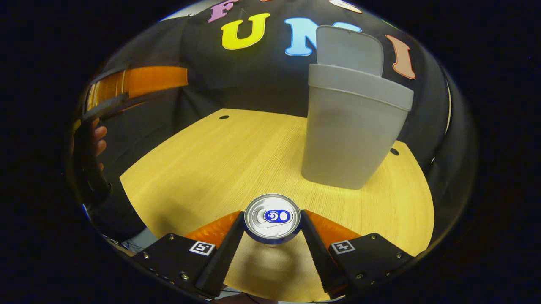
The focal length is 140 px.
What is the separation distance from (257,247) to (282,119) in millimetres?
566

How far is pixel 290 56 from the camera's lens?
0.430 meters

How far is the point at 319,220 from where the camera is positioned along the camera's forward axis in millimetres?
114

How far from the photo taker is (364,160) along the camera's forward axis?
0.227m

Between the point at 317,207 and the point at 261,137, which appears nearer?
the point at 317,207

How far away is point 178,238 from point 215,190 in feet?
0.793

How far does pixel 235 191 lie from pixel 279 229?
0.658ft

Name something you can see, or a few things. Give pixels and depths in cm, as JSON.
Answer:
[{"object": "bin", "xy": [353, 127], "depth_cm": 19.4}, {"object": "pop can", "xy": [272, 217], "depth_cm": 12.2}, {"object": "wooden table", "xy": [211, 164], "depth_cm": 36.4}]

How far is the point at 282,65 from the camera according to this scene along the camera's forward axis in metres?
0.478

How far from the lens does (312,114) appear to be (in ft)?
0.750

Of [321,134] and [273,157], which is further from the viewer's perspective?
[273,157]

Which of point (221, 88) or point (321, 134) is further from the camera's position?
point (221, 88)

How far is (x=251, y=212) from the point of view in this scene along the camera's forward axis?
0.415 ft

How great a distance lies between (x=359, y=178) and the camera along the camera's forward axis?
261 millimetres

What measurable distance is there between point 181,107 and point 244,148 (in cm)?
64.9

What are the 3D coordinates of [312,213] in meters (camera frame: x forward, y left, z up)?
(0.131, -0.044, -0.072)

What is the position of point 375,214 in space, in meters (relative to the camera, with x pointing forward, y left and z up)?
(0.218, -0.243, -0.157)

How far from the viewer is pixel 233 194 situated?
0.936 feet
